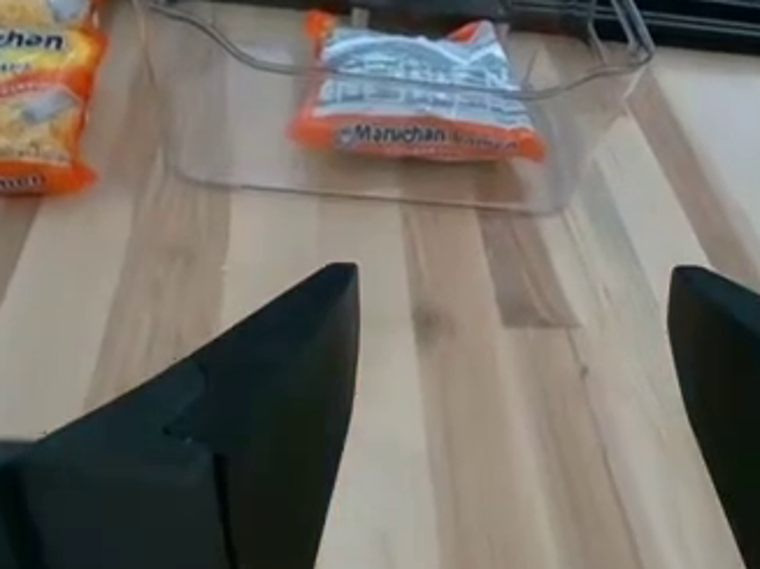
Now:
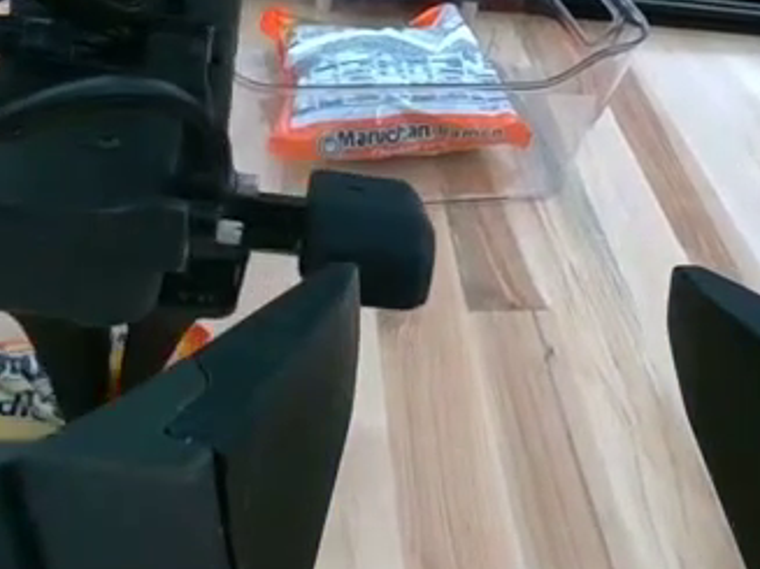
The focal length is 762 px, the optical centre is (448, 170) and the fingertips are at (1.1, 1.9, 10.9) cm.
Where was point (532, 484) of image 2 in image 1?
[570, 506]
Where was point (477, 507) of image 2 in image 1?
[515, 527]
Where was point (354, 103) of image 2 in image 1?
[374, 99]
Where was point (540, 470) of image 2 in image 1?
[577, 492]
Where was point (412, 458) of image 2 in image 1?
[450, 477]
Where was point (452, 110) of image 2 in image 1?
[470, 118]
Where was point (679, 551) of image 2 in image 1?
out of view
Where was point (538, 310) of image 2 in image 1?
[571, 328]
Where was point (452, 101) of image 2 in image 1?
[471, 109]
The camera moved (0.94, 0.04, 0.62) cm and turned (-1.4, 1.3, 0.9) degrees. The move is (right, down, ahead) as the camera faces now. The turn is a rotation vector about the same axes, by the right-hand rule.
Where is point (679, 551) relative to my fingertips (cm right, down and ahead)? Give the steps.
Same point in image 1: out of view, so can't triangulate
Estimated depth ≈ 29.1 cm
Right of the camera ≈ 8.9 cm
Down from the camera ≈ 14.7 cm
Offset = (right, down, depth) - fingertips = (8.9, 14.7, 29.1) - (1.1, 1.9, 10.9) = (7.8, 12.8, 18.2) cm
Between the fingers? no
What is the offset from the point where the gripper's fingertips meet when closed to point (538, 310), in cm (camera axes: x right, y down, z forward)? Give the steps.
Same point in image 1: (571, 328)
Lens distortion: small
Corrected for the turn = (571, 328) rotated by (1.4, -1.3, -0.9) degrees = (555, 306)
Disparity in x = 555 - 538 = 17 px
Pixels from centre = 555 - 448 = 107 px
Depth = (focal length * move right - pixels from centre * move ahead) / disparity = (762 * 0.94 - 107 * 0.62) / 17 = (716.28 - 66.34) / 17 = 649.94 / 17 = 38.2 cm
Right of the camera = (x - centre x) * depth / focal length = (538 - 448) * 38.2 / 762 = 4.5 cm
Down from the camera = (y - centre y) * depth / focal length = (310 - 170) * 38.2 / 762 = 7.0 cm
Offset = (right, down, depth) - fingertips = (4.5, 7.0, 38.2) - (1.1, 1.9, 10.9) = (3.4, 5.1, 27.3) cm
Between the fingers? no
